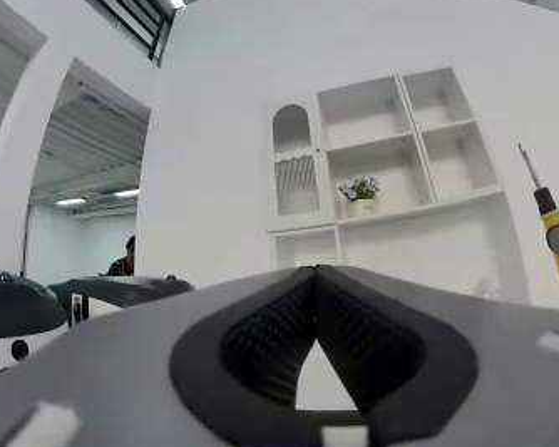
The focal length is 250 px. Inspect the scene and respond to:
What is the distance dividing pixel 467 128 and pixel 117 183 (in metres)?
4.88

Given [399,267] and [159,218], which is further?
[159,218]

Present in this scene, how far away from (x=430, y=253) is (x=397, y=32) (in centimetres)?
136.5

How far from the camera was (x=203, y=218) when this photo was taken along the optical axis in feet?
5.07

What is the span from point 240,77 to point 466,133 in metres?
1.48

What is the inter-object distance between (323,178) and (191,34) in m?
2.05

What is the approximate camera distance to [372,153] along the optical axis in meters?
1.11

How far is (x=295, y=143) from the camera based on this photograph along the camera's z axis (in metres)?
1.10

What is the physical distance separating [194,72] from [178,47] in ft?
1.70

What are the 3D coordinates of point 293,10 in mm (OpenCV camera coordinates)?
(61, -1623, 1499)

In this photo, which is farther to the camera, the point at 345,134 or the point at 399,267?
the point at 345,134

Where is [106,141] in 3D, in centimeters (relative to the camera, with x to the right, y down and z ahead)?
(-225.0, -90.5, 287.1)

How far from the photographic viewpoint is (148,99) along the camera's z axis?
6.175 ft

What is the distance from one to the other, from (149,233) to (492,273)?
1.99 meters

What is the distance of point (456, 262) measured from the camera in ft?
3.40

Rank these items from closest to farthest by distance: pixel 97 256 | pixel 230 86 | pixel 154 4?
pixel 230 86 < pixel 154 4 < pixel 97 256

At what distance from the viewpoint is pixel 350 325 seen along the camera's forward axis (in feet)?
0.32

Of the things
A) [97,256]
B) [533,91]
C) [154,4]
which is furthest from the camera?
[97,256]

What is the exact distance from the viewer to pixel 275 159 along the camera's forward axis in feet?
3.69

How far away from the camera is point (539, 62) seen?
32.54 inches

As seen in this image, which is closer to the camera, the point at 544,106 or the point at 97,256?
the point at 544,106

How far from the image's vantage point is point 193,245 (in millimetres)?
1556

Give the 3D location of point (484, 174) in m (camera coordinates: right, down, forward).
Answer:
(0.888, -0.160, 0.880)
